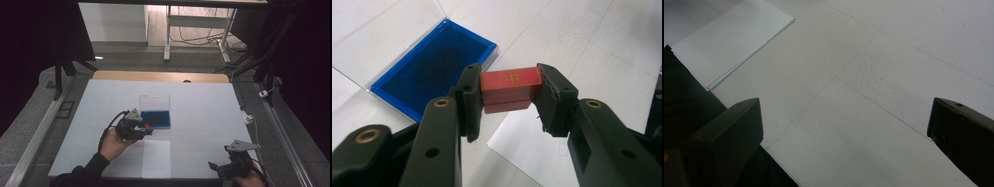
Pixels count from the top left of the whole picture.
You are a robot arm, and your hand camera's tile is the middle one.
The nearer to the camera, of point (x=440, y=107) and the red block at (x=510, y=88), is point (x=440, y=107).
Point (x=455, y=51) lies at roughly 21.3cm from the camera.
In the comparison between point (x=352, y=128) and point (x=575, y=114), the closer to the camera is point (x=575, y=114).
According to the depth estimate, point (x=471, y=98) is 8.1cm from the camera.
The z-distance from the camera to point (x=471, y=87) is 8.4cm.
